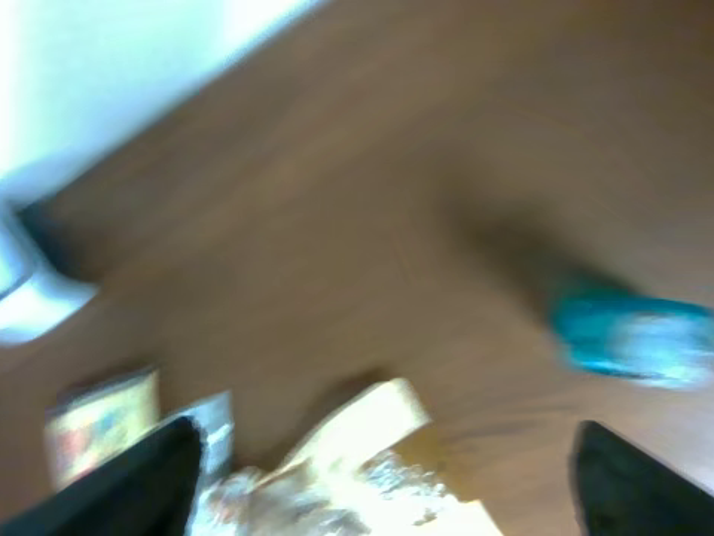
How far would I have to move to get from the surface at (x=140, y=183) to the surface at (x=466, y=383) in a straight line? I need it in mm. No need to be exact. Digits only.
380
How far would I have to move to get from the surface at (x=113, y=109) to the surface at (x=277, y=30) in a straight line? I need it in mm. No need to be exact. Digits only.
179
How far would I have to move to get from the surface at (x=549, y=413) to the surface at (x=240, y=359) in a straight line? I need it in mm. No need to be exact. Digits only.
278
Which of the surface at (x=549, y=413) and the surface at (x=247, y=355) is at the front, depth-wise?
surface at (x=549, y=413)
For this image, determine the depth of the surface at (x=140, y=183). I need it in mm. No need to be exact. Digits only.
510
Would the surface at (x=466, y=383) be farther from the viewpoint than the surface at (x=240, y=359)? Reply YES or NO.
NO
